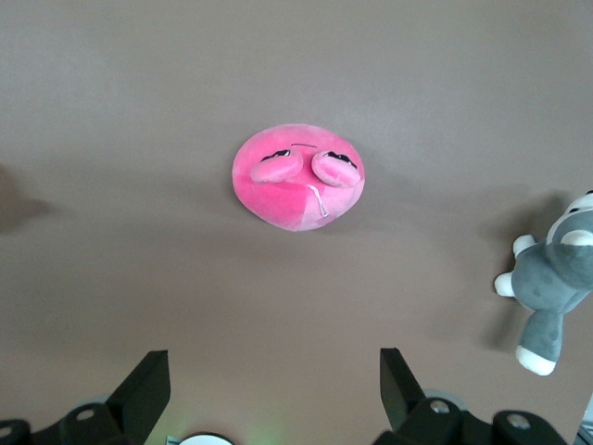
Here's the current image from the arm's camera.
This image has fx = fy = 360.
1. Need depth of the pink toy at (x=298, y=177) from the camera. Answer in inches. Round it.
18 in.
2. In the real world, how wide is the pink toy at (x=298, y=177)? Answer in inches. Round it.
7 in.
